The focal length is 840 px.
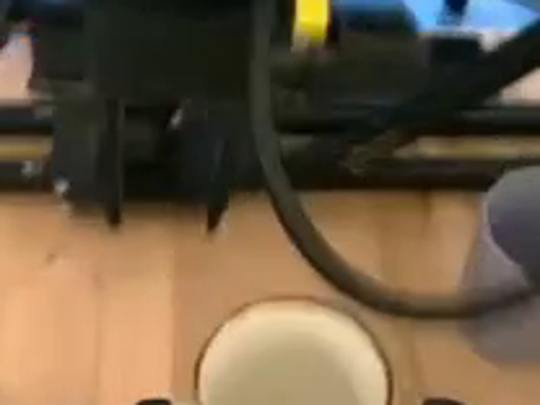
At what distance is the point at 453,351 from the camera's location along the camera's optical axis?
0.542 metres

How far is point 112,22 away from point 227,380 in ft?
0.706

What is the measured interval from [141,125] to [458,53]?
26.9 cm

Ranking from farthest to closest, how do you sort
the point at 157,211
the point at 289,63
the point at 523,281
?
the point at 157,211
the point at 523,281
the point at 289,63

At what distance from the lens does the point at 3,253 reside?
1.851ft

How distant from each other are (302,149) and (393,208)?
0.078 meters

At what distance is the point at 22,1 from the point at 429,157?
400 millimetres

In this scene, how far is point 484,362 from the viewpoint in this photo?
1.771 ft

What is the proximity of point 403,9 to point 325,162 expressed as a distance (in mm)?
288

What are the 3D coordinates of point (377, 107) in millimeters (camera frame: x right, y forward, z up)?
(78, 635, 68)

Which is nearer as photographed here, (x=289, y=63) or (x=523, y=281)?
(x=289, y=63)

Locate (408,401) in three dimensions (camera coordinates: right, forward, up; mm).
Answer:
(85, 518, -123)

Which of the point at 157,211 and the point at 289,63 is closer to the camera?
the point at 289,63

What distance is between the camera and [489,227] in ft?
1.591

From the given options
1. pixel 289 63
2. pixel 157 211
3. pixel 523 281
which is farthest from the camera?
pixel 157 211

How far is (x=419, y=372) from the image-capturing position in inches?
20.89

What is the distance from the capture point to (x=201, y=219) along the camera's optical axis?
59.6 centimetres

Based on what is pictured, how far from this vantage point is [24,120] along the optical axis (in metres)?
0.628

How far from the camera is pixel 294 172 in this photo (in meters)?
0.610

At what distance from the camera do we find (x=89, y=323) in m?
0.533

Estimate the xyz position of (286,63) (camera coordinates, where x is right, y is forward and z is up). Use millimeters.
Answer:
(5, 277, 44)

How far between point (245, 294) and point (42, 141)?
0.656 feet
